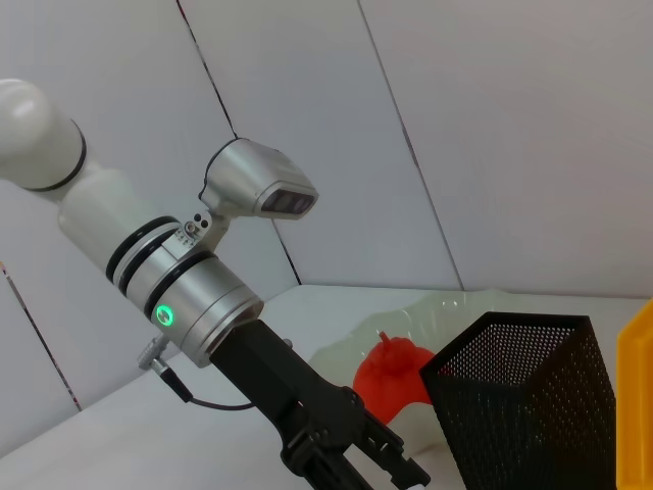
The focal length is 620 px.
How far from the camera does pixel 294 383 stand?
1.209 ft

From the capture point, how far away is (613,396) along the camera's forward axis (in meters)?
0.357

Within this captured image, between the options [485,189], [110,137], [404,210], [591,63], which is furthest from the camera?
[110,137]

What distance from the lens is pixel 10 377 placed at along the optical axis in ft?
2.902

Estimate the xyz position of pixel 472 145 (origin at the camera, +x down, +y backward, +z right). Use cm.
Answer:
(-10.7, -65.6, 14.8)

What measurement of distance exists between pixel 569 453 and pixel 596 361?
0.174ft

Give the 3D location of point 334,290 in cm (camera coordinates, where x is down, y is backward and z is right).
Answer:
(7.0, -98.6, 0.1)

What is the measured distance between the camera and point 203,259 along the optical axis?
39.8 centimetres

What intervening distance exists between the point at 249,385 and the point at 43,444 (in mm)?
591

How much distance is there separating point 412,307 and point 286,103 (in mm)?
400

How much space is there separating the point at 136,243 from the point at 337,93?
0.468 metres

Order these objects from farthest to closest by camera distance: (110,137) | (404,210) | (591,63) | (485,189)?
(110,137) > (404,210) > (485,189) > (591,63)

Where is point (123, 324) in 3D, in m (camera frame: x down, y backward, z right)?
(0.120, -0.962, -0.324)

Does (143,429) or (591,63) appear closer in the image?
(591,63)

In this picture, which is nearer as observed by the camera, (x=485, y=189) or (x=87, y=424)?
(x=485, y=189)

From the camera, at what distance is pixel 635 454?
0.285 metres

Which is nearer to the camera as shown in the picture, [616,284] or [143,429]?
[616,284]

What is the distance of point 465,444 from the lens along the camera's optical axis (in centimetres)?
36.3

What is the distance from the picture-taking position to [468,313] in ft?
1.973

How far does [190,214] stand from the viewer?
1.006 metres

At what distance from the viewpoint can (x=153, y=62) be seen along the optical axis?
0.970m

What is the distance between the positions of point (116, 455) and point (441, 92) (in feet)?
1.765

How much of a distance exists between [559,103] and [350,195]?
36.0 centimetres
